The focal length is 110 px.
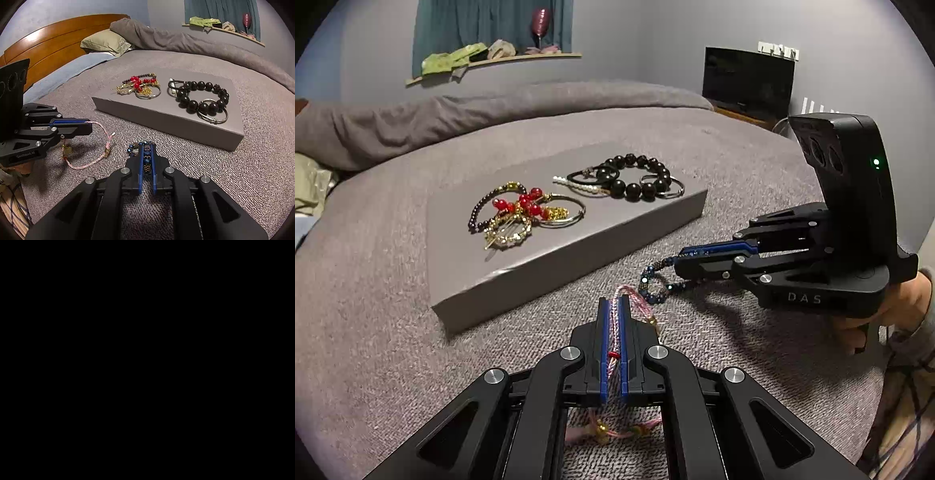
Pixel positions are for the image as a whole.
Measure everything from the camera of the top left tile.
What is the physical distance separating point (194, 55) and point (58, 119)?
0.727m

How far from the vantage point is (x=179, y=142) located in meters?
0.154

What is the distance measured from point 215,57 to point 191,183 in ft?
2.489

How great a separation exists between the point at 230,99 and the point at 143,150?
0.528 ft

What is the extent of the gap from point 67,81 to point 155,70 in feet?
1.688

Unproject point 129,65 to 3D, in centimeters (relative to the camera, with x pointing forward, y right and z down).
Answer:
(49.4, -7.8, -26.6)

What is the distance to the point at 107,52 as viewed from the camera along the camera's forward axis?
729 mm

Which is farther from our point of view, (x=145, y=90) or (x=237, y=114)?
(x=145, y=90)

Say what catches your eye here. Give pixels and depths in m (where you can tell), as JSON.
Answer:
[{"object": "wooden headboard", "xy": [46, 42]}, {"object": "grey knitted bedspread", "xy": [221, 175], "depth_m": 0.101}, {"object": "pillow", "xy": [105, 42], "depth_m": 0.740}, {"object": "blue beaded bracelet", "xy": [147, 158]}]

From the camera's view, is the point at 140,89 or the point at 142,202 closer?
the point at 142,202

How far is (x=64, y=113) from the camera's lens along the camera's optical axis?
247 mm

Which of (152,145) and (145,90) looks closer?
(152,145)

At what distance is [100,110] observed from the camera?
237mm

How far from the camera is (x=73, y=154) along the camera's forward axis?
0.146 metres

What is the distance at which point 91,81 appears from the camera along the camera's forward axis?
1.295ft

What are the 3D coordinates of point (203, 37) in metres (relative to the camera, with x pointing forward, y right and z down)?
(1.401, 1.007, -1.481)

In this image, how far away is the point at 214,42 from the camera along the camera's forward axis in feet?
1.775

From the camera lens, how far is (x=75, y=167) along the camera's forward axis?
128mm
